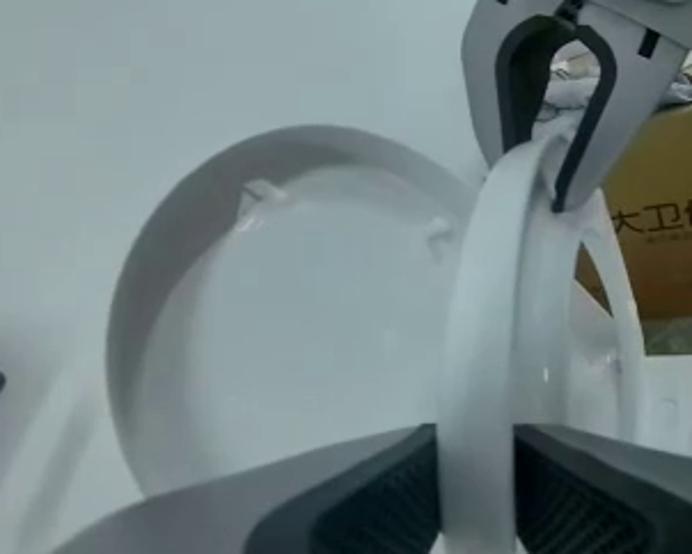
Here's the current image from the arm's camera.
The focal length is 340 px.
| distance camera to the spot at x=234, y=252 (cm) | 22 |
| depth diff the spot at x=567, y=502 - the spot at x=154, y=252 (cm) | -13 |
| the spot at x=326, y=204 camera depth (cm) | 27 |
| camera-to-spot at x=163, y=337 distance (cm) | 19 |
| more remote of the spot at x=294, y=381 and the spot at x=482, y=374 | spot at x=294, y=381 |
